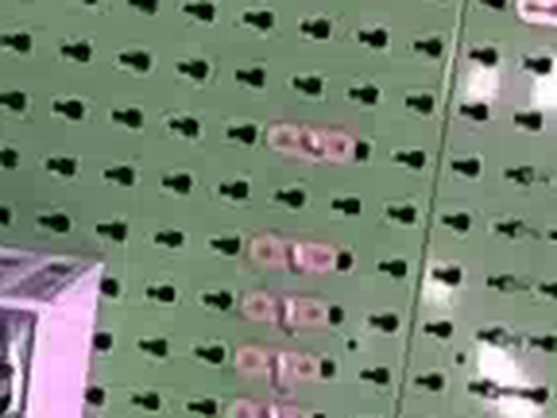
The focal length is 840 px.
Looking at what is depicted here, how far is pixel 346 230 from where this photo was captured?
741 mm

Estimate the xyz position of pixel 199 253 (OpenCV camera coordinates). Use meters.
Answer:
(-0.067, 0.038, 0.749)

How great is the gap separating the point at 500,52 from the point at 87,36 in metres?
0.357

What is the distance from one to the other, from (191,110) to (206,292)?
161 mm

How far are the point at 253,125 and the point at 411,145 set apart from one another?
0.458 feet

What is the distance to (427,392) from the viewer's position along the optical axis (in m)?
0.760

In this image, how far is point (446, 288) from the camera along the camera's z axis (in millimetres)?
745

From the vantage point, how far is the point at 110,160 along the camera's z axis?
0.738 m

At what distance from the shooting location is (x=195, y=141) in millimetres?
733

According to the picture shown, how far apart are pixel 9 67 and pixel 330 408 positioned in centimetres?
40.8

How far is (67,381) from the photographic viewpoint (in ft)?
2.307

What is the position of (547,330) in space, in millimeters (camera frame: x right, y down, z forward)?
(246, 111, 748)

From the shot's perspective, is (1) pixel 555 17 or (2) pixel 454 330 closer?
(1) pixel 555 17

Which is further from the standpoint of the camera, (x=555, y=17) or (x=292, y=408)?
(x=292, y=408)

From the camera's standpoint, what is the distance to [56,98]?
731mm

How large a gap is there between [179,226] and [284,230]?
0.297ft

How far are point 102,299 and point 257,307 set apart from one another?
134 millimetres

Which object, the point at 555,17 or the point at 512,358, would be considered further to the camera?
the point at 512,358

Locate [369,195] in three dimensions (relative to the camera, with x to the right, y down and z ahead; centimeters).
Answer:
(8.2, -1.2, 73.5)

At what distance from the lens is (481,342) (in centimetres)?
75.1

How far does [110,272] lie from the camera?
752 millimetres
